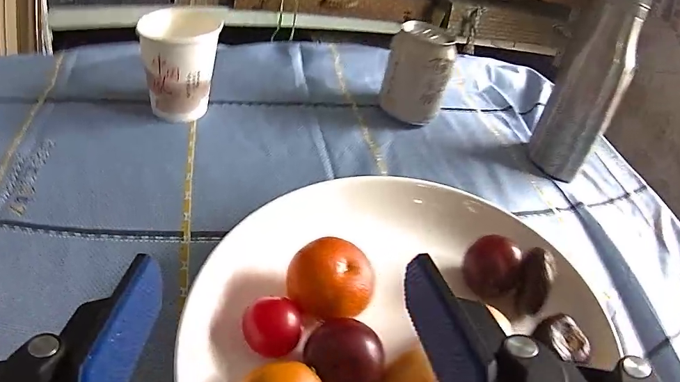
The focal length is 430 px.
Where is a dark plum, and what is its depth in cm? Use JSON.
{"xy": [344, 355], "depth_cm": 17.2}
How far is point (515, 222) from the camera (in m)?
0.262
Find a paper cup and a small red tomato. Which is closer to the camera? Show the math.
Paper cup: pixel (180, 71), depth ≈ 33.5 cm
Small red tomato: pixel (273, 327), depth ≈ 18.7 cm
Depths: 18.7 < 33.5
Closer: small red tomato
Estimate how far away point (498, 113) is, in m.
0.454
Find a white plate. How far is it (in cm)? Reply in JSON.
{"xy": [212, 293], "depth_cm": 20.1}
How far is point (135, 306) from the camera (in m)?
0.097
